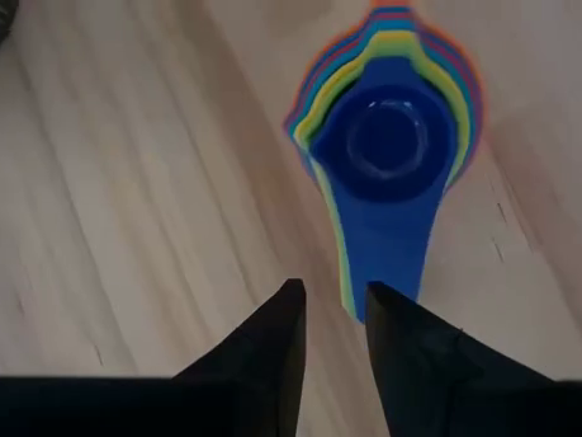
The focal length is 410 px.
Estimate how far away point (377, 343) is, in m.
0.096
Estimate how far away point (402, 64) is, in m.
0.161
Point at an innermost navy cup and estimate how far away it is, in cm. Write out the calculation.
Position in the image: (383, 145)
Edges: (346, 189), (434, 89)
Size in the image = √((434 - 346)² + (189 - 89)²) = 133 px
Actual size ≈ 5.3 cm
Depth = focal length × actual size / size in the image = 410 × 5.3 / 133 = 16.3 cm
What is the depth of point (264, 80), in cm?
25.2
